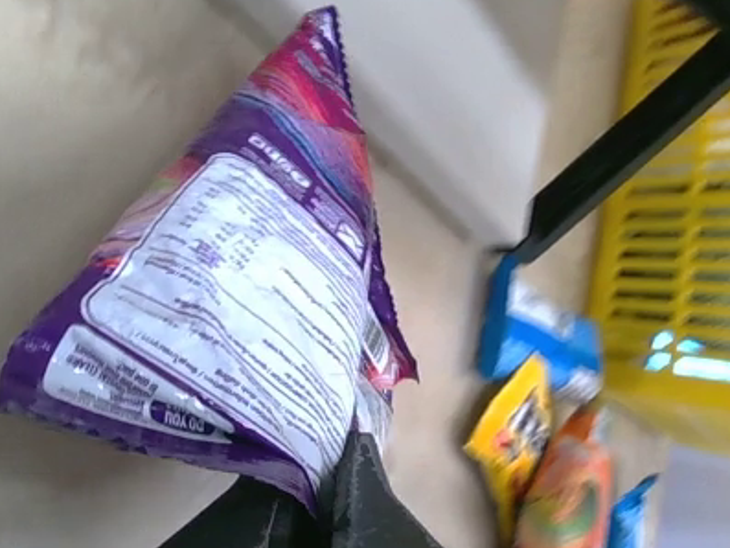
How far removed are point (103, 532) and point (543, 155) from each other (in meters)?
0.332

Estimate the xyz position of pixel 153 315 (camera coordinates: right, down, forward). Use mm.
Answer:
(-33, 6, 111)

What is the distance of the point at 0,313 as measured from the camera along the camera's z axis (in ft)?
0.591

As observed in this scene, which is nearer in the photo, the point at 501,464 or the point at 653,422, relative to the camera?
the point at 501,464

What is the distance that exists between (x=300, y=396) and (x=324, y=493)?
0.017m

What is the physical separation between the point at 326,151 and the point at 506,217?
18.0cm

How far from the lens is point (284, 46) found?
205 mm

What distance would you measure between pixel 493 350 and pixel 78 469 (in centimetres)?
22.2

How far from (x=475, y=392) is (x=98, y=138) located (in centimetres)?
24.1

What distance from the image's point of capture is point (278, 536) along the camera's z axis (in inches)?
3.53

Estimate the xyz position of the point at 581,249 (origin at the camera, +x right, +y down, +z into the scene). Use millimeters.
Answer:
(149, -16, 494)

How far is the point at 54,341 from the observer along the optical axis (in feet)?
0.332

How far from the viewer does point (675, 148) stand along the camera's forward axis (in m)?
0.494

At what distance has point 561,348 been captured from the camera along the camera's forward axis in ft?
1.325

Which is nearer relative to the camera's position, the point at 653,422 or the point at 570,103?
the point at 570,103

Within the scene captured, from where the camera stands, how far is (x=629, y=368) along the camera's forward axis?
0.461m

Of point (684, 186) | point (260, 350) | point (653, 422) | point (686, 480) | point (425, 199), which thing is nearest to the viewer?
point (260, 350)

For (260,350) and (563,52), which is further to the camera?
(563,52)

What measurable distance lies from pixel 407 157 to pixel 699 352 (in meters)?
0.253

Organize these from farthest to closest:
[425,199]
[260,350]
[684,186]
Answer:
1. [684,186]
2. [425,199]
3. [260,350]

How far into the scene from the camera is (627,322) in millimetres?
472

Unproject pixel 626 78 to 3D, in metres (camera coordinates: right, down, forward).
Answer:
(0.194, -0.145, 0.543)

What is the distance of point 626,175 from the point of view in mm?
367
